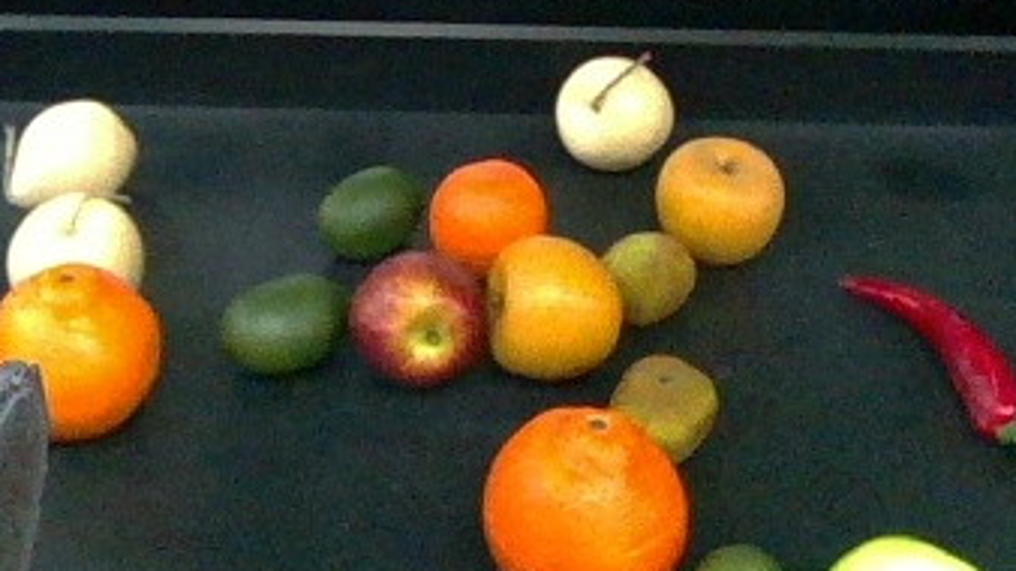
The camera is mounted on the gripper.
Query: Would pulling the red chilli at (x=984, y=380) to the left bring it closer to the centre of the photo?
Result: yes
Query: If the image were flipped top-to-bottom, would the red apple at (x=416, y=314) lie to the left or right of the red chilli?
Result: left
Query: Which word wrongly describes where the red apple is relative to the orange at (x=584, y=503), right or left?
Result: right
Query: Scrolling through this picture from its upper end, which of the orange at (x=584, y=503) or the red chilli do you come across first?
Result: the red chilli
